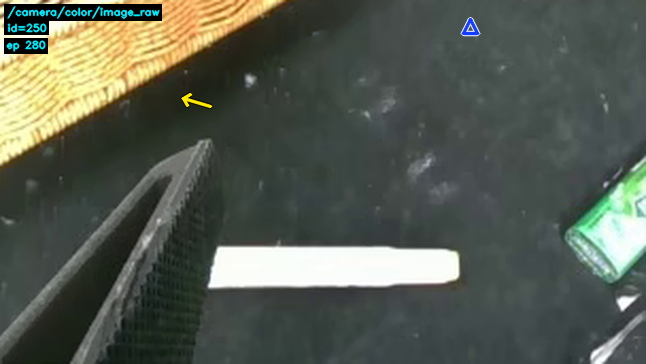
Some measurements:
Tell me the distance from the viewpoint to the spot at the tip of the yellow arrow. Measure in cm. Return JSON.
{"estimate_cm": 32.5}
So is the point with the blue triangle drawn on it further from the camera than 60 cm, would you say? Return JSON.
{"estimate": false}
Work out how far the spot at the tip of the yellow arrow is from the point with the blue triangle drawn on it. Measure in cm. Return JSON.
{"estimate_cm": 14.7}
